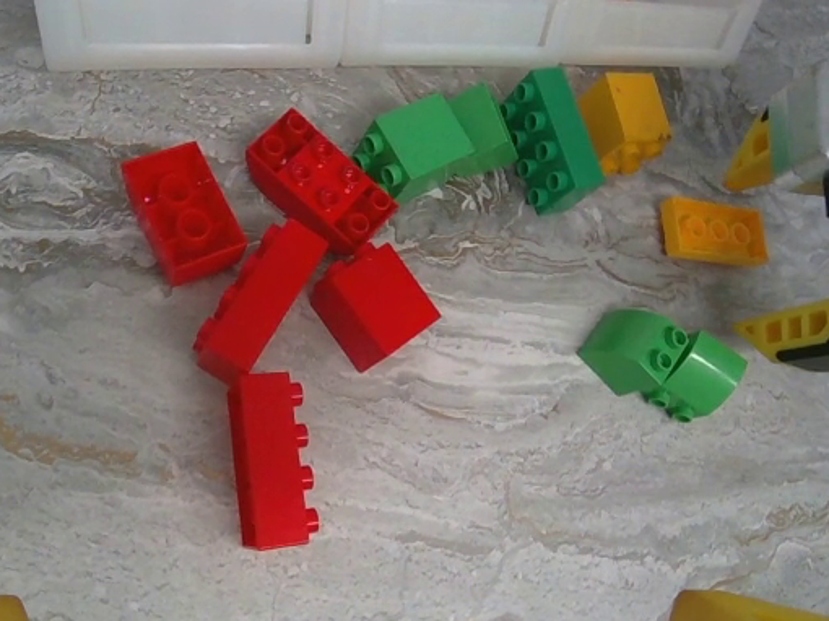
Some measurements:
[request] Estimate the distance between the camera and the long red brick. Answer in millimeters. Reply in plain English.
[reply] The range from the camera to the long red brick is 231 millimetres.
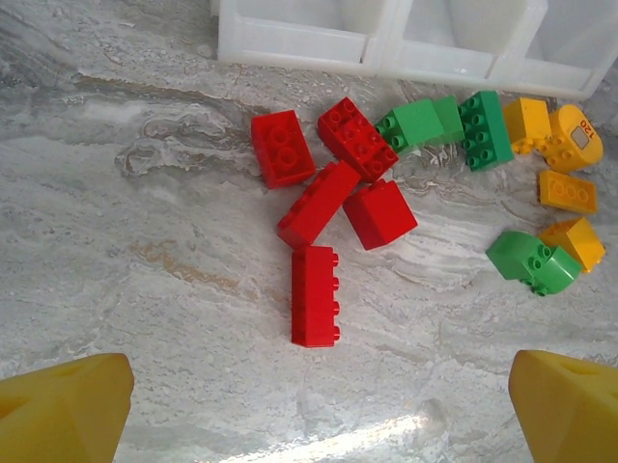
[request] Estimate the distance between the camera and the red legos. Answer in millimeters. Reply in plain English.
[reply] The range from the camera to the red legos is 253 millimetres.
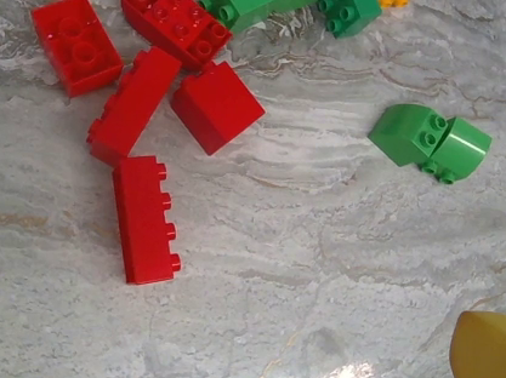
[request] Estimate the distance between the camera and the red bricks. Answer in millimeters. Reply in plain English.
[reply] The range from the camera to the red bricks is 239 millimetres.
